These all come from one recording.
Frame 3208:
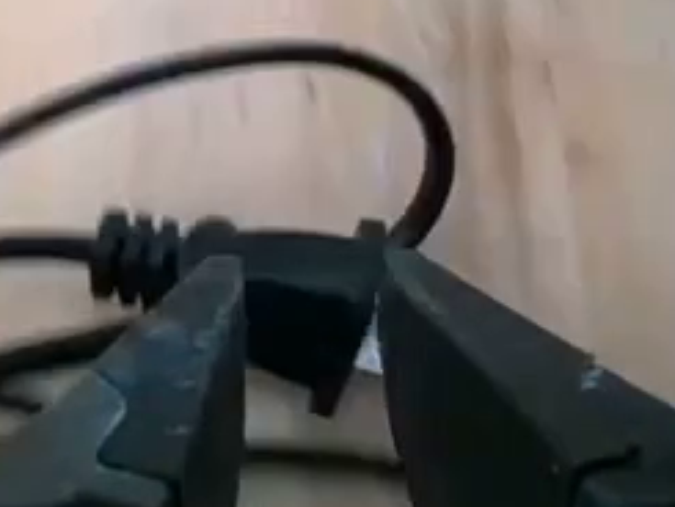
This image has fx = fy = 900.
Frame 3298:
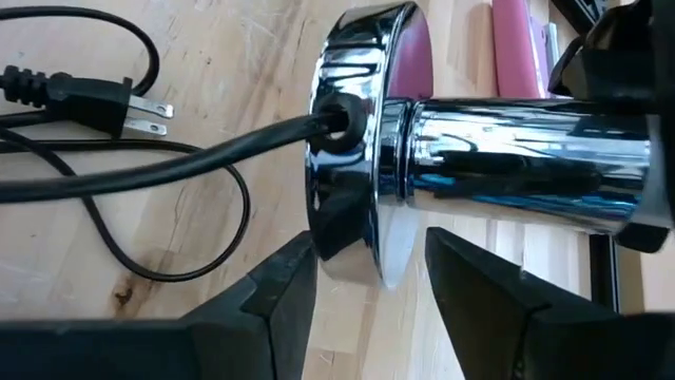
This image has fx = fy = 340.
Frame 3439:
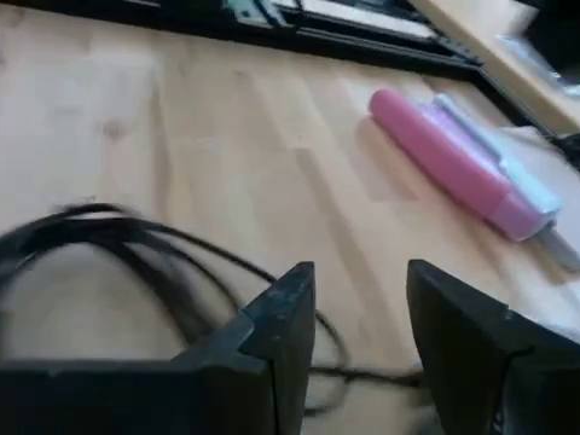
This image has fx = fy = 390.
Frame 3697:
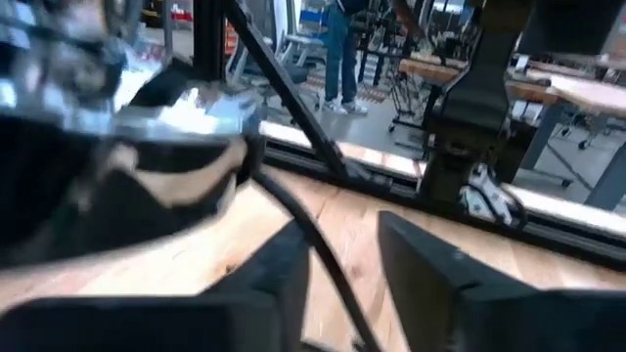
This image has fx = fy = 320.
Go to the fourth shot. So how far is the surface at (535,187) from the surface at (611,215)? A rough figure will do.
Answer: 180 centimeters.
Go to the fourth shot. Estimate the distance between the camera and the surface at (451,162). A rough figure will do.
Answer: 39 centimeters.
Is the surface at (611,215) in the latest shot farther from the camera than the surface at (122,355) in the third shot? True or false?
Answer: True.
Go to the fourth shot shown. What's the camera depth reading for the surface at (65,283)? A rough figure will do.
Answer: 25 centimeters.
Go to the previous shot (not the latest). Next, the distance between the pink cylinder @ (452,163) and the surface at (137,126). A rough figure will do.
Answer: 23 centimeters.
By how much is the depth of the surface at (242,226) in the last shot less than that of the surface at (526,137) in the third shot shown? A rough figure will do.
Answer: 5 centimeters.
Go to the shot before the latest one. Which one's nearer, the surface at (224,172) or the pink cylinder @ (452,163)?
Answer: The surface at (224,172).
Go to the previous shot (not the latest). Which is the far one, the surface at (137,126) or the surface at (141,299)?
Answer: The surface at (137,126).
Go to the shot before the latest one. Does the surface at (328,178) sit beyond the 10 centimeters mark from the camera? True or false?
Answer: True.
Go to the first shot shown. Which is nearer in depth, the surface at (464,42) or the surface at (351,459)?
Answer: The surface at (351,459).
